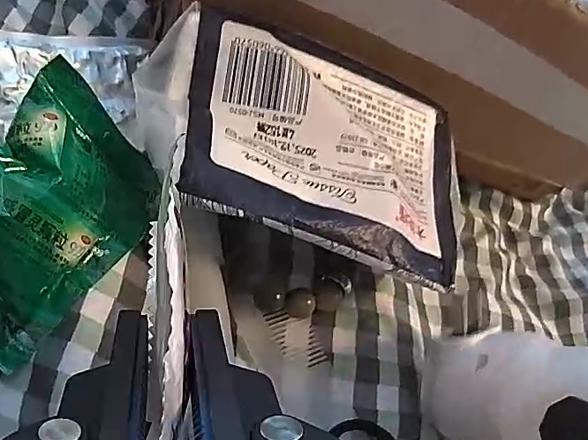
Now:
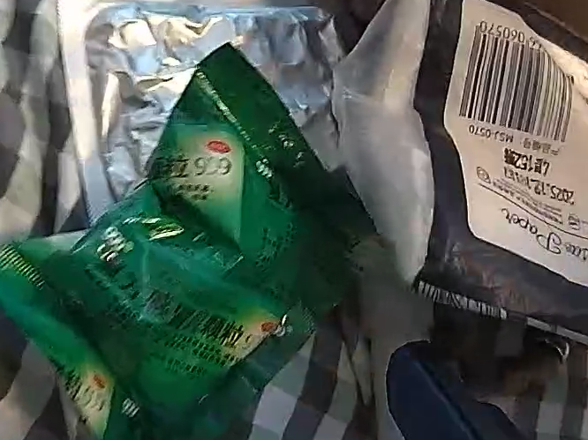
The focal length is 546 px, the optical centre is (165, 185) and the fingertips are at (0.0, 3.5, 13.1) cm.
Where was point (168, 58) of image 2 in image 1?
[25, 75]
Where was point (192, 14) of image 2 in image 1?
[44, 48]
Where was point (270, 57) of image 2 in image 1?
[98, 78]
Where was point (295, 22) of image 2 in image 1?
[118, 55]
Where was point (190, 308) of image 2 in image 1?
[28, 209]
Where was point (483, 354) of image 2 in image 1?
[277, 289]
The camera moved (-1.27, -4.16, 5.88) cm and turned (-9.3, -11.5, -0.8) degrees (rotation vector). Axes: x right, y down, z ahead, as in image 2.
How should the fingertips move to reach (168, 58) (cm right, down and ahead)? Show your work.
In image 1: (25, 75)
Lens distortion: small
With the camera's turn undone = (25, 75) rotated by (9.3, 11.5, 0.8) degrees = (136, -18)
Parallax in y = -18 - 58 = -76 px
Pixels from centre = -18 - 185 = -203 px
Depth = (focal length * move down - pixels from centre * move ahead) / parallax = (546 * (-4.16) - (-203) * 5.88) / (-76) = (-2271.36 - (-1193.64)) / (-76) = -1077.72 / (-76) = 14.2 cm
Right of the camera = (x - centre x) * depth / focal length = (168 - 165) * 14.2 / 546 = 0.1 cm
Down from the camera = (y - centre y) * depth / focal length = (58 - 185) * 14.2 / 546 = -3.3 cm
From the fingertips = (right, down, depth) - fingertips = (0.1, -3.3, 14.2) - (0.0, 3.5, 13.1) = (0.1, -6.8, 1.1) cm
Between the fingers? no
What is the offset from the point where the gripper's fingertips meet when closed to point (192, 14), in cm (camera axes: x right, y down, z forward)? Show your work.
In image 1: (44, 48)
Lens distortion: small
With the camera's turn undone = (44, 48) rotated by (9.3, 11.5, 0.8) degrees = (155, -48)
Parallax in y = -48 - 14 = -62 px
Pixels from centre = -48 - 185 = -233 px
Depth = (focal length * move down - pixels from centre * move ahead) / parallax = (546 * (-4.16) - (-233) * 5.88) / (-62) = (-2271.36 - (-1370.04)) / (-62) = -901.32 / (-62) = 14.5 cm
Right of the camera ~ 0.7 cm
Down from the camera ~ -4.7 cm
From the fingertips = (right, down, depth) - fingertips = (0.7, -4.7, 14.5) - (0.0, 3.5, 13.1) = (0.7, -8.2, 1.4) cm
Between the fingers? no
